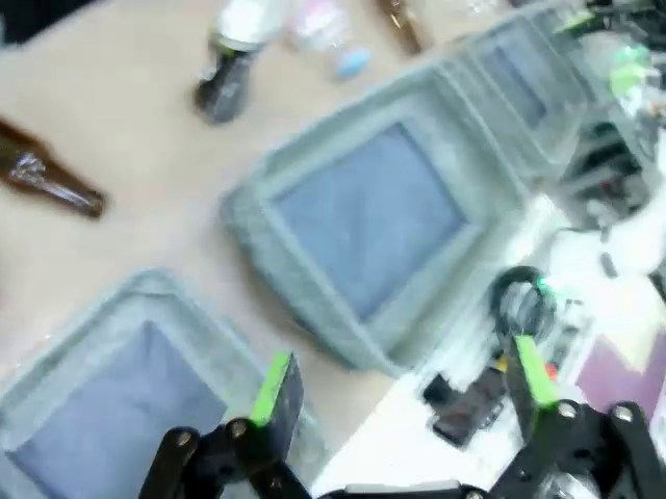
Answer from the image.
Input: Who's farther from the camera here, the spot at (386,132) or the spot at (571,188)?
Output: spot at (571,188)
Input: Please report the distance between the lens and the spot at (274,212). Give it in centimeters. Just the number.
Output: 26.0
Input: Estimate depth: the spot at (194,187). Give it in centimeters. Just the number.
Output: 34.8
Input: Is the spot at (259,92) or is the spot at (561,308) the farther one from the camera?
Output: spot at (561,308)
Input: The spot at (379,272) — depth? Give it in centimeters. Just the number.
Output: 39.4
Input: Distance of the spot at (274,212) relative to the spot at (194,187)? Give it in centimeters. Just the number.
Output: 13.4
